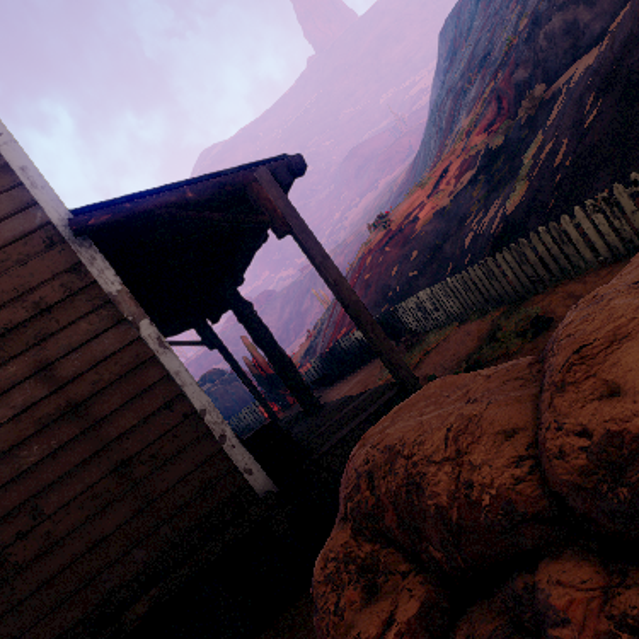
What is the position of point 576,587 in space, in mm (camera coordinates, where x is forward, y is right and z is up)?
(1504, 753, -782)

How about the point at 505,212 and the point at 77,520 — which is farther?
the point at 505,212

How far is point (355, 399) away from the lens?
704 centimetres

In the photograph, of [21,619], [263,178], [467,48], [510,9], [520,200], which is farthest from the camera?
[467,48]

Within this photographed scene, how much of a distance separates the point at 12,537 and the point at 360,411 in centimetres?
349

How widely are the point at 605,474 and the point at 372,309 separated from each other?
19757mm

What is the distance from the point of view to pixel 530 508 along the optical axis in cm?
172

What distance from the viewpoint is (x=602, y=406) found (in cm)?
165

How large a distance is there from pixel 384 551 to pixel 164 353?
11.1 ft

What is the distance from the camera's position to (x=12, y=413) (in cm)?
463

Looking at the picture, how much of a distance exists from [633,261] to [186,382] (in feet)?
12.5

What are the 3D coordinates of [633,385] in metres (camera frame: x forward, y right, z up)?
(1.61, 0.95, -0.20)

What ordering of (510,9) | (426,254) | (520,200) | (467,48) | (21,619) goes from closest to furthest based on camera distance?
(21,619) → (520,200) → (426,254) → (510,9) → (467,48)

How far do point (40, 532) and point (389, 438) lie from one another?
3.52 meters

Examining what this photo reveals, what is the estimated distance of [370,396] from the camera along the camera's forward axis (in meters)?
6.48

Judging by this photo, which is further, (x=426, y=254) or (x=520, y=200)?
(x=426, y=254)

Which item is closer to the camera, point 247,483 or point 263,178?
point 247,483

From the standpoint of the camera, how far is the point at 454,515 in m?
1.93

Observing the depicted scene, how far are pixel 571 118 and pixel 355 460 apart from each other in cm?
1345

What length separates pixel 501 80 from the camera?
23103mm

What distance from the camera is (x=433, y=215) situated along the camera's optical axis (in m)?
21.6

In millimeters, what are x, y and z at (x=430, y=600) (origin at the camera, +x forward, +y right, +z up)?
(2003, 430, -1090)

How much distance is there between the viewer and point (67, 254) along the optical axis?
16.7 feet
